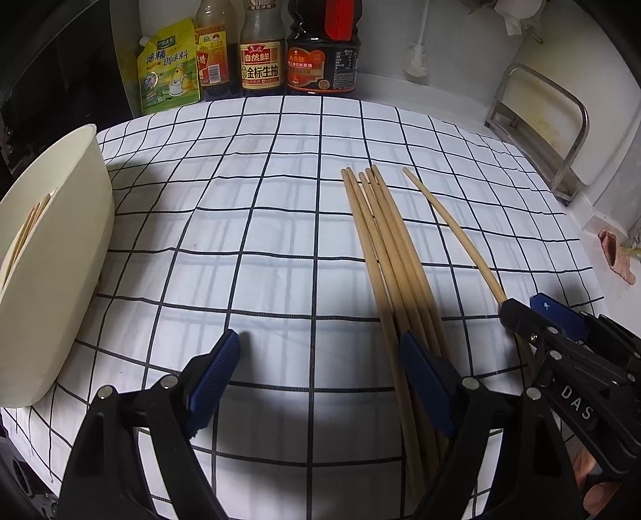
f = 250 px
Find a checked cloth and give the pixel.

column 257, row 224

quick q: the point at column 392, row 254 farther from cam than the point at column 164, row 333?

Yes.

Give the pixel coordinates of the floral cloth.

I can't tell, because I don't see any floral cloth.

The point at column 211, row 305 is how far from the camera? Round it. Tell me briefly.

Approximately 13 cm.

